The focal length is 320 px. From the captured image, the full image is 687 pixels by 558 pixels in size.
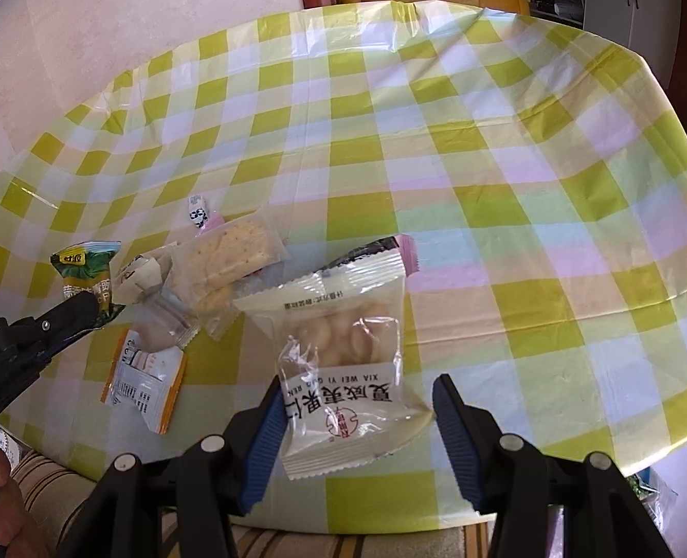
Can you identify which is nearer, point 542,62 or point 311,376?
point 311,376

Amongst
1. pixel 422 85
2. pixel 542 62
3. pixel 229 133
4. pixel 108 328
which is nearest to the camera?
pixel 108 328

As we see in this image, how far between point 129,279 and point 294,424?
205mm

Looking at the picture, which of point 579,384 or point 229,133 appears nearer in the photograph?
point 579,384

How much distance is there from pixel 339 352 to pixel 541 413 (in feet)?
0.430

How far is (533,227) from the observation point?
0.749 ft

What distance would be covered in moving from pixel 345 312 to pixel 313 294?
13 millimetres

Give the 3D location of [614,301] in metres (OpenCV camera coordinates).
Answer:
(0.204, 0.012, 0.175)

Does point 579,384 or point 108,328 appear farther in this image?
point 108,328

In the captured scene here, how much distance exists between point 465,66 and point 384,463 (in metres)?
0.483

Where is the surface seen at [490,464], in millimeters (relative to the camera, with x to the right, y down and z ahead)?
(36, 45, 62)

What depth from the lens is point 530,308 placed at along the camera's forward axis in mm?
185

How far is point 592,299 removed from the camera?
180mm

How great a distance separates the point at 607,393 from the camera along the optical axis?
13.7 centimetres

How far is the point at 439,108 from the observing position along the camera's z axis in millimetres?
346

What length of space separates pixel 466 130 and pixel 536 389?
0.948 ft

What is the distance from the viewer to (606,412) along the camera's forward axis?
13.1 cm

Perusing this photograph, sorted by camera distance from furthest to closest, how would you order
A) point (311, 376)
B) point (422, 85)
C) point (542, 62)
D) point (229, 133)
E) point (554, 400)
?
1. point (229, 133)
2. point (422, 85)
3. point (542, 62)
4. point (554, 400)
5. point (311, 376)

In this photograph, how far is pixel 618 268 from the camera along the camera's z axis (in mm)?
190

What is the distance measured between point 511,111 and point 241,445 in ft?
1.354

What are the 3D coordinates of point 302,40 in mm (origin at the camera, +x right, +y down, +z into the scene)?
(-75, -404, 423)

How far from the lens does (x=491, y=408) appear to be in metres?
0.152

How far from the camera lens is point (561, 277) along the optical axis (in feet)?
0.642
